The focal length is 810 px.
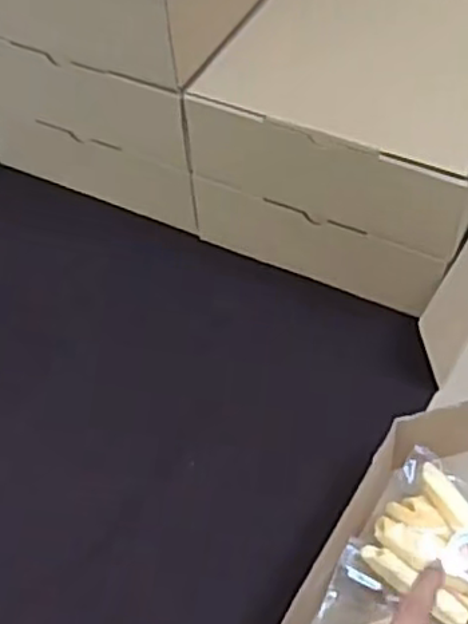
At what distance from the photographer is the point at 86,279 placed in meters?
0.639

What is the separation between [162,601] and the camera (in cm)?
58.6

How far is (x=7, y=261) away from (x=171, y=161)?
142mm

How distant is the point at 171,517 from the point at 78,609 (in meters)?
0.091

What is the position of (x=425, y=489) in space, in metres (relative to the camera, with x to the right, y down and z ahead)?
(0.120, 0.111, 0.497)

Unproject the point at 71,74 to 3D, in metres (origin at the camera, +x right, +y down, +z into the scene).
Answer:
(-0.120, -0.177, 0.614)

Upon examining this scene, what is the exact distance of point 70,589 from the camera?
570 millimetres

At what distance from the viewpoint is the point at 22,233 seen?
0.619 m

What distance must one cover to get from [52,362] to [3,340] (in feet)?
0.126

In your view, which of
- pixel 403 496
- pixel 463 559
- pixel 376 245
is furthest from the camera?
pixel 376 245

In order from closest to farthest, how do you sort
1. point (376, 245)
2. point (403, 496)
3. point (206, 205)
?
1. point (403, 496)
2. point (376, 245)
3. point (206, 205)

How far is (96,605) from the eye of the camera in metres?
0.572

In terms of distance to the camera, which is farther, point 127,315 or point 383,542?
point 127,315

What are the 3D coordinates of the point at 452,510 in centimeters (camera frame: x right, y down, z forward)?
(13.3, 12.0, 48.1)

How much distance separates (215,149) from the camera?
1.947ft

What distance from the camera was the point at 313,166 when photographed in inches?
22.04

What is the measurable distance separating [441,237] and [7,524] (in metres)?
0.354

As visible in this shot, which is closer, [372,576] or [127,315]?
[372,576]

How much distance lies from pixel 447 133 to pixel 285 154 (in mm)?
140

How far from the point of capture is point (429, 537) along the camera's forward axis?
469 millimetres

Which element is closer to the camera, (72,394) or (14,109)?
(72,394)

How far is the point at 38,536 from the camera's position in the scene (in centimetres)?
57.0
